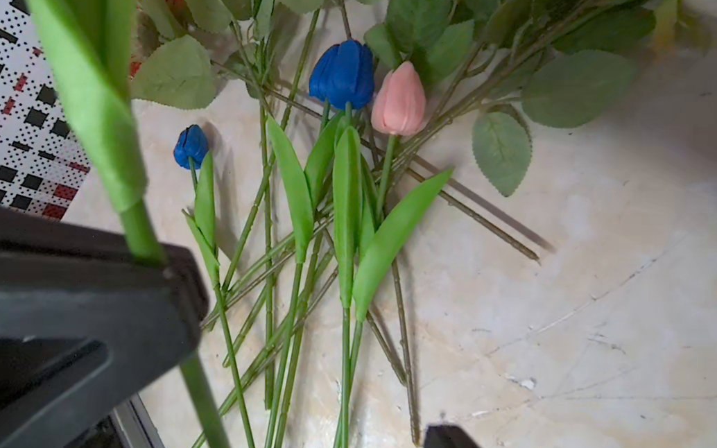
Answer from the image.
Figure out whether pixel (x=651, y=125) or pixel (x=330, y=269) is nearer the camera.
pixel (x=651, y=125)

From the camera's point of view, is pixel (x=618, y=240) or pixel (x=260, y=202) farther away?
pixel (x=260, y=202)

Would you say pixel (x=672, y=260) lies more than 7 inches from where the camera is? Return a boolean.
true

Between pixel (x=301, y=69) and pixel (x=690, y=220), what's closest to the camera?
pixel (x=690, y=220)

